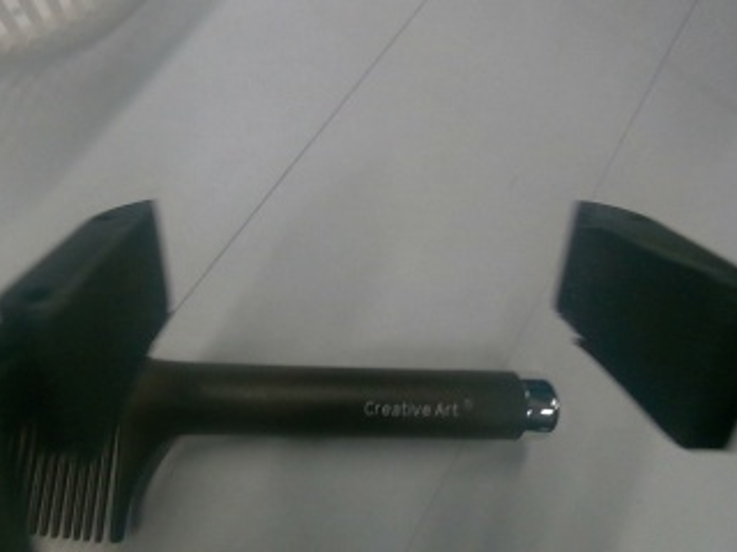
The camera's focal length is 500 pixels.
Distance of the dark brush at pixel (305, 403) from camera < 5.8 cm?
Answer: No.
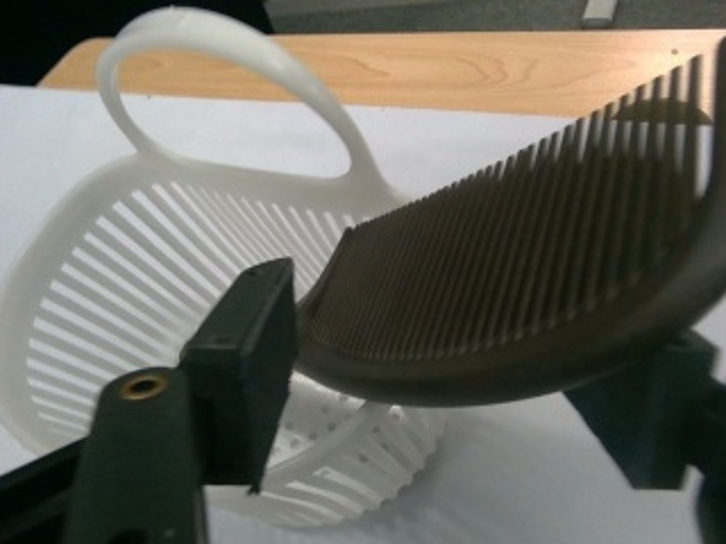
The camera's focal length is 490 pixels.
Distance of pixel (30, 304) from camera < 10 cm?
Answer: No.
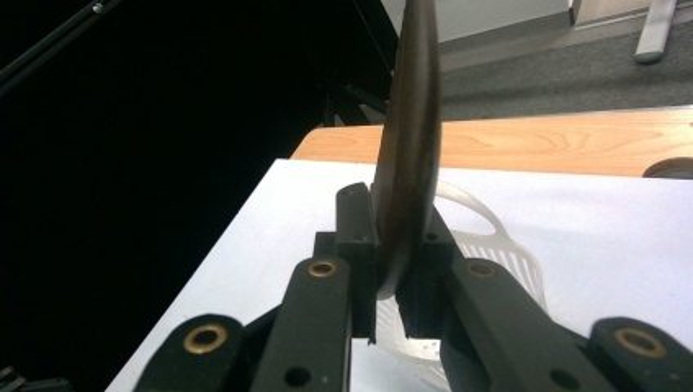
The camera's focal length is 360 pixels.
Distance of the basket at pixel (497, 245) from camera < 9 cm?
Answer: No.
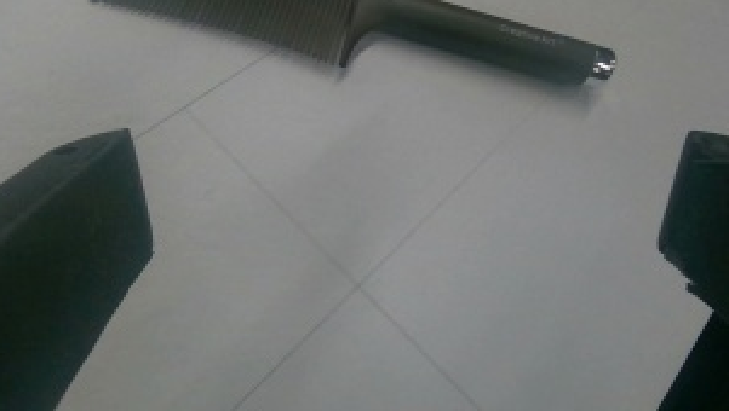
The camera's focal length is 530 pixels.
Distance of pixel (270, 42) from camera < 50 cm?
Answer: Yes.
